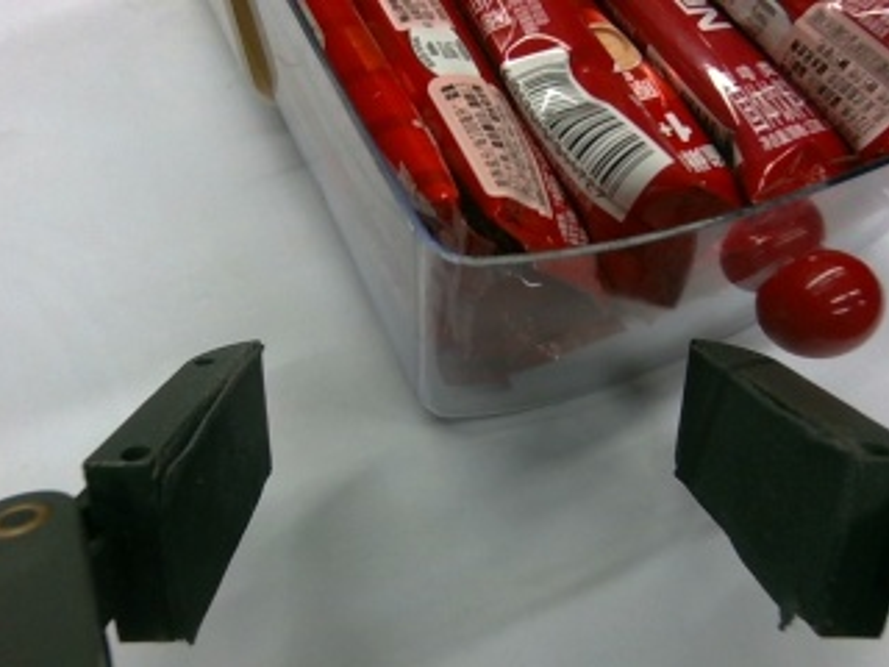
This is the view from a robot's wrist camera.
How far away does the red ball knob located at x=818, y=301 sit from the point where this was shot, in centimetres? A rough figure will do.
That's 9 cm.
